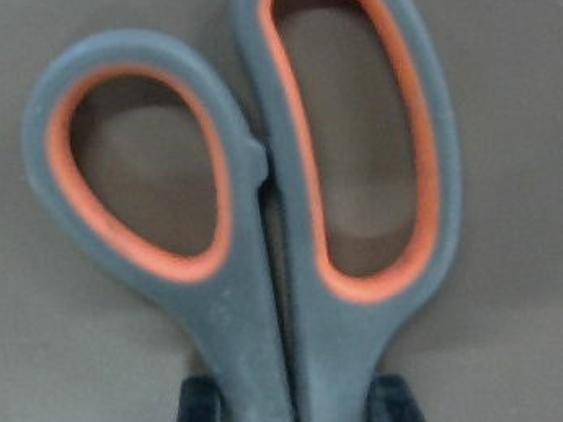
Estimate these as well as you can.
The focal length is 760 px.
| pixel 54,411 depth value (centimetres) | 15.9 |
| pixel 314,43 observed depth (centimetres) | 14.6 |
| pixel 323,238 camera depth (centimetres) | 14.6 |
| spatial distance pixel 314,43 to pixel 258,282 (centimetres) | 4.7 |
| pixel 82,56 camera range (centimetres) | 14.1 |
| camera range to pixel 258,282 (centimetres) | 14.4 |
